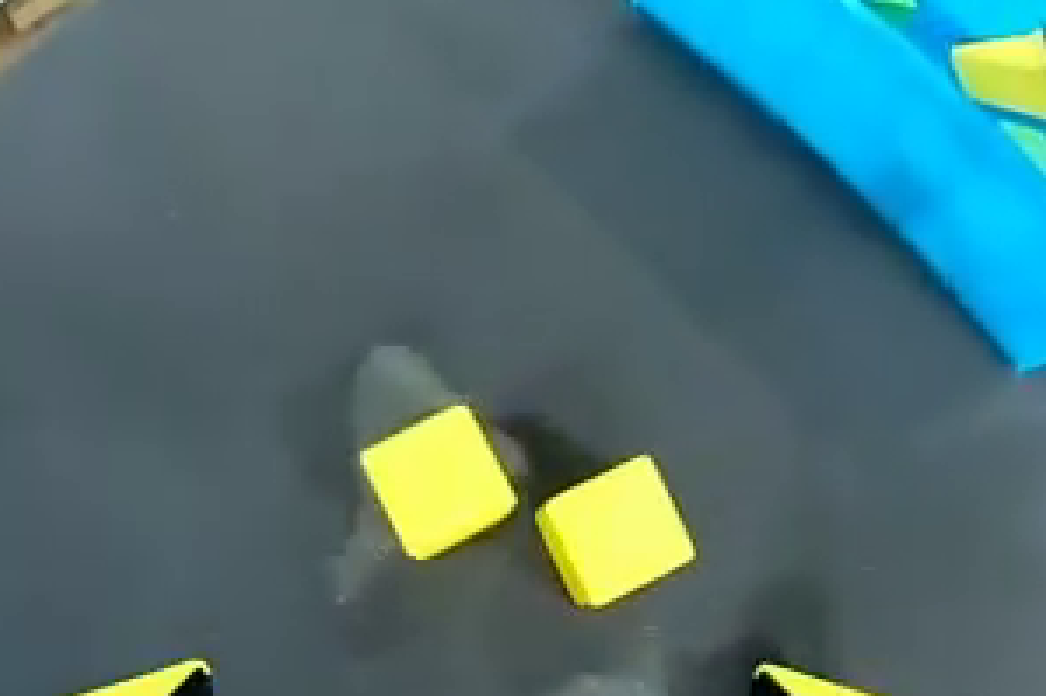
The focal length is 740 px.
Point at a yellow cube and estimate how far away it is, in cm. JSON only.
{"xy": [439, 480], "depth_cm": 18.4}
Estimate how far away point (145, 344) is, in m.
0.220
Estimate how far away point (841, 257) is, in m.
0.242
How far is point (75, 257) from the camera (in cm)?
22.7
